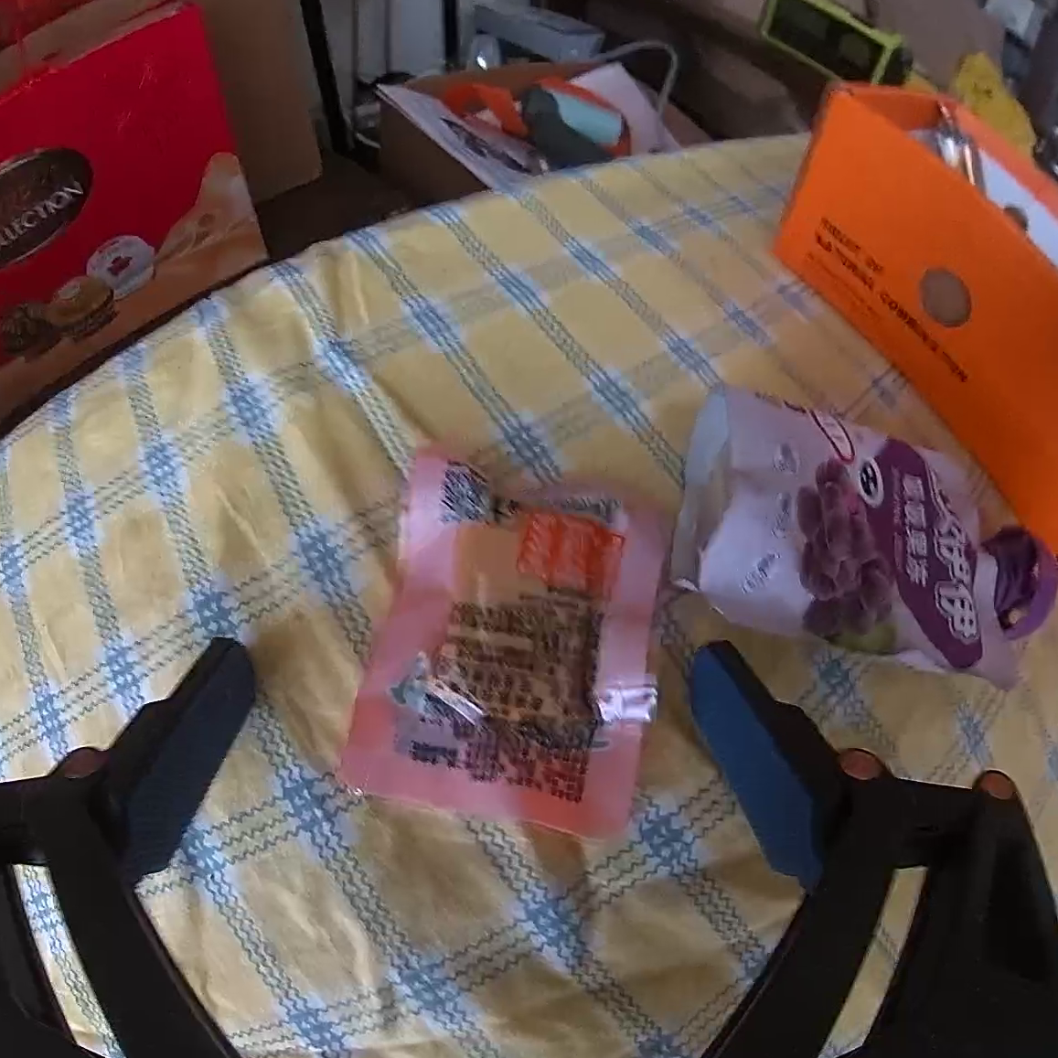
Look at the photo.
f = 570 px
- Is the 3 centimeters finger gap too small to fit the pink packet at <507, 698>?
= yes
- is the orange box at <934, 272> left or right of the red gift box at <80, 207> in this picture?
= right
- In the picture, would the cloth at <218, 483> be moved right or left to get to the orange box at <934, 272>?
= right
- Which way, closer to the camera or farther from it, must the cloth at <218, 483> be carried to arrive at the red gift box at <80, 207>?
= farther
- Imagine someone sliding the pink packet at <507, 698> over to the orange box at <934, 272>. Right or left, in the image?
= right
- If the robot picked up the red gift box at <80, 207> and carried it over to the pink packet at <507, 698>, would it move up or down in the image?
= down
